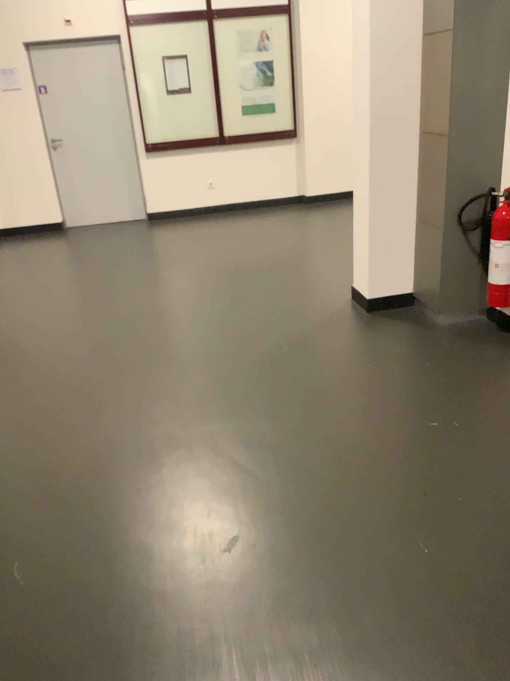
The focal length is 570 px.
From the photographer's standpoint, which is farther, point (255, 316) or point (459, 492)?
point (255, 316)

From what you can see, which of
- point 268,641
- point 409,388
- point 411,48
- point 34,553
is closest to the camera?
point 268,641

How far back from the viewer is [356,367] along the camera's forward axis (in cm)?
302

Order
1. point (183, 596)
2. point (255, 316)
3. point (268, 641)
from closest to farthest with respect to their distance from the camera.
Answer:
point (268, 641) → point (183, 596) → point (255, 316)

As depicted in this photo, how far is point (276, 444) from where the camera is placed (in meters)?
2.45

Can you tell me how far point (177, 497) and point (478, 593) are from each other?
1079mm

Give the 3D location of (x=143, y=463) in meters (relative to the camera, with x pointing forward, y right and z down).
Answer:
(2.39, -0.47, 0.55)

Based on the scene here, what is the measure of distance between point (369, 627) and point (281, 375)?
1.53m

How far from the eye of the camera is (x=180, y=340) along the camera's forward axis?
349 cm

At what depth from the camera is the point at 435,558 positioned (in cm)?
179

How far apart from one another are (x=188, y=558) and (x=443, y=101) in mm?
2601

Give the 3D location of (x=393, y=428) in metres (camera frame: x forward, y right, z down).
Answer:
(2.48, 0.61, 0.42)

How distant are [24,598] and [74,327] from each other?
2345 millimetres

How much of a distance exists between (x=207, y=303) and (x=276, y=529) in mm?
2284

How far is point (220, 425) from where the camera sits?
8.57ft

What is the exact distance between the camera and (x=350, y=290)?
410 cm

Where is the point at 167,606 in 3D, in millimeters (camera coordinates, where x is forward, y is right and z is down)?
(1710, -260, 822)

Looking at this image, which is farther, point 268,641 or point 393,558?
point 393,558

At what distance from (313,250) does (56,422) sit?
2.93 meters

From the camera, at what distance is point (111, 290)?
4473 mm

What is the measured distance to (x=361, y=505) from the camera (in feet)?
6.72

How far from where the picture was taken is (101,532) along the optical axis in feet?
6.63

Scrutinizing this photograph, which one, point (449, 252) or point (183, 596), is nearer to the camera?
point (183, 596)
